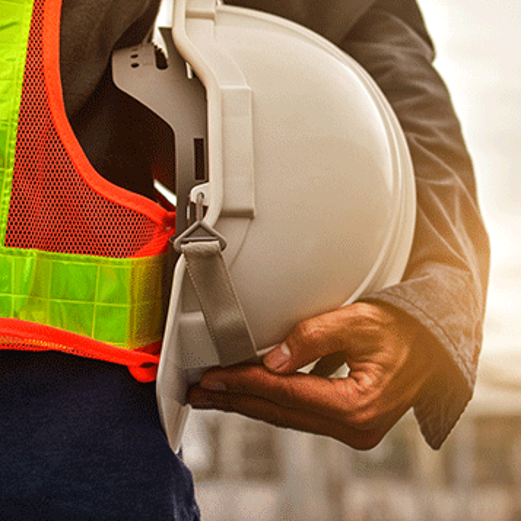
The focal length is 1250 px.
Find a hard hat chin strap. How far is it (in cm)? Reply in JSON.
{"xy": [215, 289], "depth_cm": 74.2}
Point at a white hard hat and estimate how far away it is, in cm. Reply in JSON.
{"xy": [266, 181], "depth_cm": 77.4}
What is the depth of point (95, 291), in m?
0.731
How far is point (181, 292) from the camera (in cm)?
75.1
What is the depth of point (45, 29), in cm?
73.3
